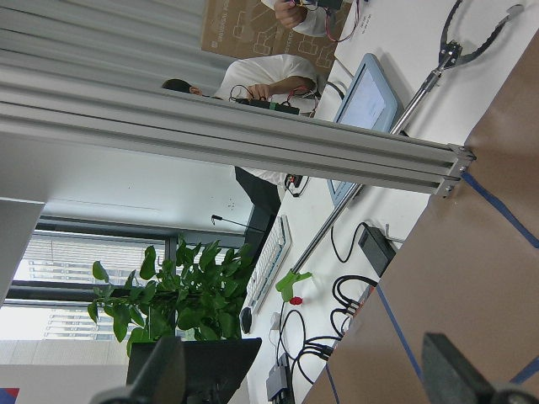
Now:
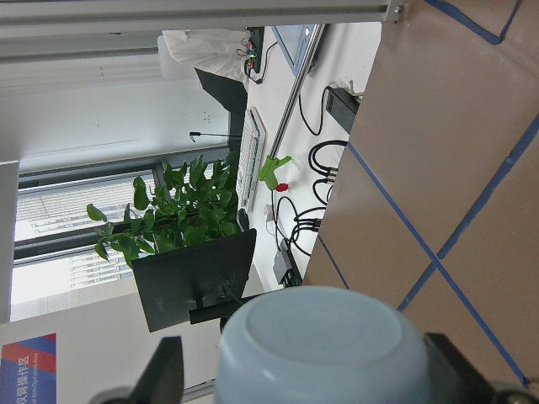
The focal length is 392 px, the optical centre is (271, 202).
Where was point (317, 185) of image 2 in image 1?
[335, 314]
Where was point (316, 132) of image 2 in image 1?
[343, 259]
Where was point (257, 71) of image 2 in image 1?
[296, 186]
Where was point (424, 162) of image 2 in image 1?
[452, 331]
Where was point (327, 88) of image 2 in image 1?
[362, 224]
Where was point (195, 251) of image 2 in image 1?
[197, 348]
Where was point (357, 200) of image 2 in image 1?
[376, 345]
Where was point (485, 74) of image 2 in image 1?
[525, 271]
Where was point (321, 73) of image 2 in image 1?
[359, 208]
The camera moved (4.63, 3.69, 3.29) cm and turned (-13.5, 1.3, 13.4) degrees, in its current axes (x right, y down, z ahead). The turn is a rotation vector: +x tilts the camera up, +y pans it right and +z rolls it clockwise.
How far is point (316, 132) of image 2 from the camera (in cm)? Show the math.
Match in image 1: (343, 259)
Lens distortion: small
Corrected for the turn = (343, 259) rotated by (13.5, -1.3, -13.4) degrees = (334, 150)
Disparity in x = 334 - 316 = 18 px
Pixels from centre = 334 - 271 = 63 px
Depth = (focal length × move right - pixels from centre × move ahead) / disparity = (392 × 4.63 - 63 × 3.29) / 18 = (1814.96 - 207.27) / 18 = 1607.69 / 18 = 89.3 cm
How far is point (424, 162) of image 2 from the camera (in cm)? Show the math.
Match in image 1: (452, 331)
Lens distortion: small
Corrected for the turn = (452, 331) rotated by (13.5, -1.3, -13.4) degrees = (449, 193)
Disparity in y = 193 - 162 = 31 px
Pixels from centre = 193 - 202 = -9 px
Depth = (focal length × move down - pixels from centre × move ahead) / disparity = (392 × 3.69 - (-9) × 3.29) / 31 = (1446.48 - (-29.61)) / 31 = 1476.09 / 31 = 47.6 cm
